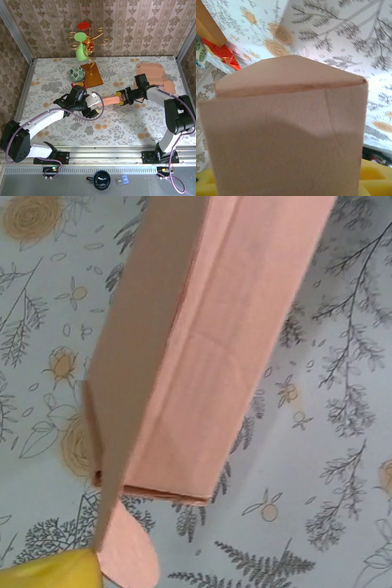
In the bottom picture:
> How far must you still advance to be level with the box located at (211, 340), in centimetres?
4.6 cm
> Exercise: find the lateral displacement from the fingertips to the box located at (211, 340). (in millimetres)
12 mm left
